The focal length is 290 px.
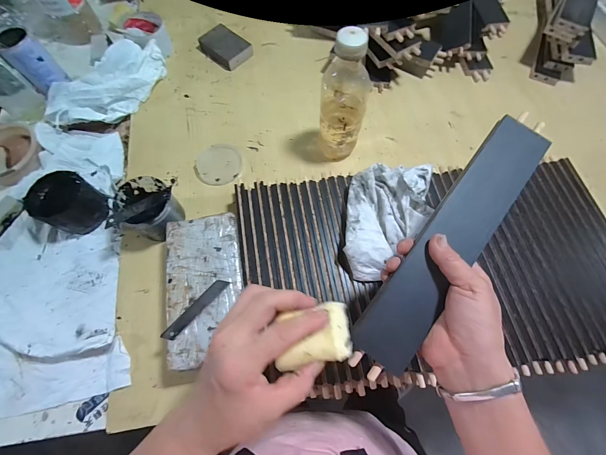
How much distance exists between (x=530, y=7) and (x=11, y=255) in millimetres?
1222

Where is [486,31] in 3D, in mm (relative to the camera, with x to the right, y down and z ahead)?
(371, -396, 578)

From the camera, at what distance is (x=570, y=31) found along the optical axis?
53.7cm

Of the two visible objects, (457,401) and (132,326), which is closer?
(457,401)

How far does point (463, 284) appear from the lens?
0.243 meters

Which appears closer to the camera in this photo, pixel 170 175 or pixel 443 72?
pixel 170 175

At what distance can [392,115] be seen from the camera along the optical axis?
22.93 inches

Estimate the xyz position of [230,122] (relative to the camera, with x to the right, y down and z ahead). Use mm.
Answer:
(-142, -207, 563)

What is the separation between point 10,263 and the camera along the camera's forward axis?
47.2 cm

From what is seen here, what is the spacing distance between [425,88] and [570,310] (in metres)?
0.475

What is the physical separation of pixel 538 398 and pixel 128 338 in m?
1.614

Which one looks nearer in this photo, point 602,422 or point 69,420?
point 69,420

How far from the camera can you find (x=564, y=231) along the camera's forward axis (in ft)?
1.406

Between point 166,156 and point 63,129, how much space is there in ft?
0.724

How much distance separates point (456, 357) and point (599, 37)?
33.72 inches

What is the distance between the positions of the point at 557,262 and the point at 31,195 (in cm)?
79.2

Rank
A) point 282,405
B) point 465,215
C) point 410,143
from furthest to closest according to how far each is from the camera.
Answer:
1. point 410,143
2. point 465,215
3. point 282,405

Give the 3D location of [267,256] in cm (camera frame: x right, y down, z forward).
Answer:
(-5.1, 4.1, 41.4)

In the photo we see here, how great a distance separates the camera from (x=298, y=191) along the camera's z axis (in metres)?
0.454

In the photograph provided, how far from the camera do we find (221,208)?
500 millimetres

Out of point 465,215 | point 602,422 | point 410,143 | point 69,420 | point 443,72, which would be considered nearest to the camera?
point 465,215

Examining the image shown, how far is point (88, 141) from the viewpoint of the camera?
1.792 ft

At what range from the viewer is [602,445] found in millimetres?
1148
